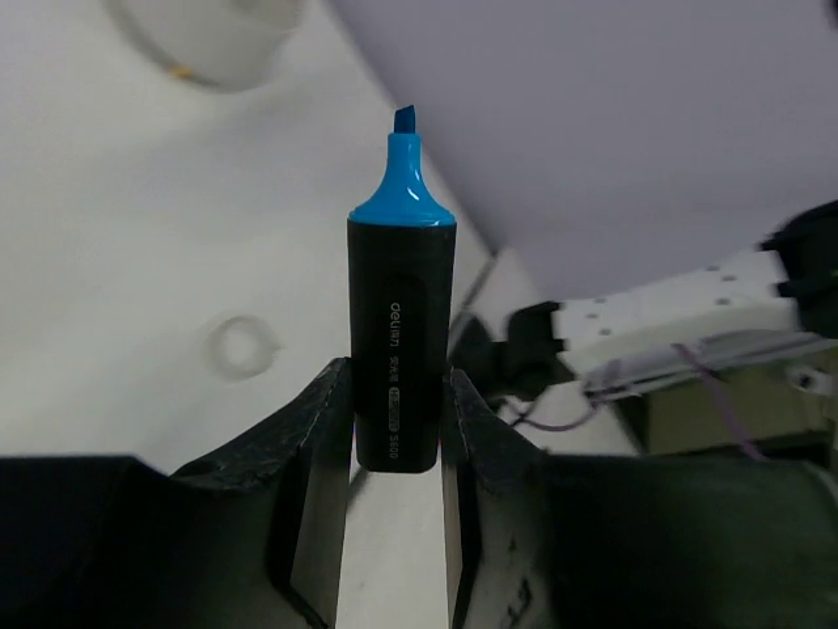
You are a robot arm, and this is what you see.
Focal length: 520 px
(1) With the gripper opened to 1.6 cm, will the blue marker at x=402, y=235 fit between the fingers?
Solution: no
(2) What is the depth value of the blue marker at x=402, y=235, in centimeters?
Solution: 12.7 cm
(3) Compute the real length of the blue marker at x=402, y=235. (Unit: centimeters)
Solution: 10.0 cm
